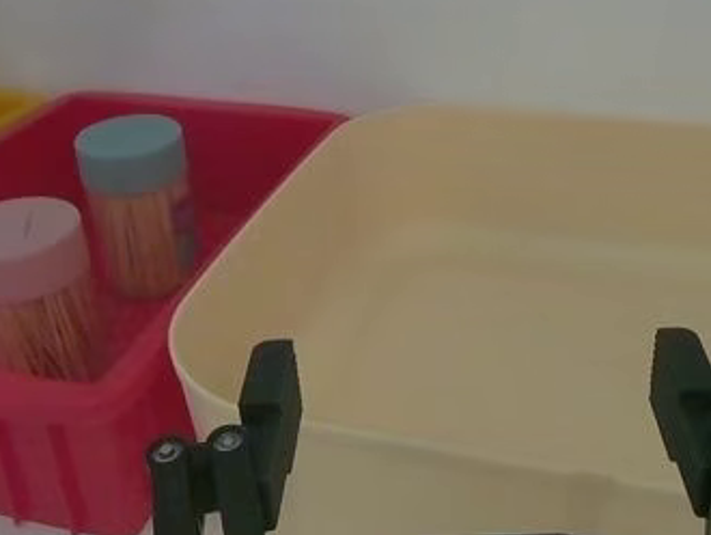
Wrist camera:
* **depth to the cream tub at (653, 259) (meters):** 0.443
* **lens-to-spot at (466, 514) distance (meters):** 0.226
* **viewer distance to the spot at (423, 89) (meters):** 0.459
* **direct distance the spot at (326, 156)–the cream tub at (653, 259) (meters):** 0.182
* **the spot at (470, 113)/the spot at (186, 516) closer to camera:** spot at (186, 516)
